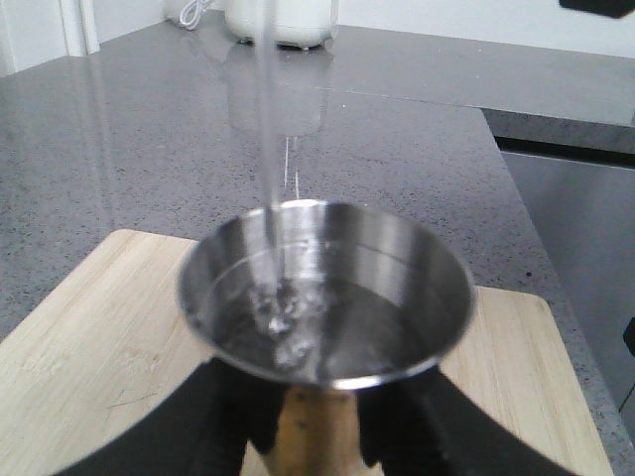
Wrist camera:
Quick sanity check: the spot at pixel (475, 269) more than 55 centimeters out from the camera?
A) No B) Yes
A

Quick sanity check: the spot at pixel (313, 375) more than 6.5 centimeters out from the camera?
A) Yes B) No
A

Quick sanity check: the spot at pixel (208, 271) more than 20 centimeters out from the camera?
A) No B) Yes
A

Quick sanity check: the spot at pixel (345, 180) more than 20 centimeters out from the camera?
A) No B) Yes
B

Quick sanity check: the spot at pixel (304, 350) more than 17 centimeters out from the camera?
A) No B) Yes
A

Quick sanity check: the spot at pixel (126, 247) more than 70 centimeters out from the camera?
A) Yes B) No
B

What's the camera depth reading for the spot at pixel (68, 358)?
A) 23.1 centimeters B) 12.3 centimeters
A

